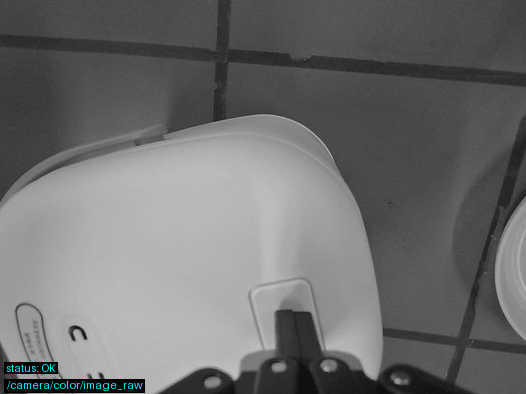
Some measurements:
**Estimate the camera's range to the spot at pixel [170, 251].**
15.3 centimetres

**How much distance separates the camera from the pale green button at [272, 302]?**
15.5 centimetres

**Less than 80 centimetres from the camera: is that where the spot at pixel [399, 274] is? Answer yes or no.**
yes

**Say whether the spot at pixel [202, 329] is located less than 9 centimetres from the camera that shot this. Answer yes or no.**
no

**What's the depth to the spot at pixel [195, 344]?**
16.4 centimetres

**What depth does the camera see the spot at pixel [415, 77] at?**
29.5 centimetres

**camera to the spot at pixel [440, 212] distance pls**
32.4 centimetres

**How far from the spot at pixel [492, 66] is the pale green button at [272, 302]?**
25.6 centimetres

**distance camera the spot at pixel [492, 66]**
28.6 centimetres

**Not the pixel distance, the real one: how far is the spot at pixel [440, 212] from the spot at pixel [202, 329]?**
24.3 centimetres

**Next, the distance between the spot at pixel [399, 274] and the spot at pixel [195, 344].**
23.6 centimetres

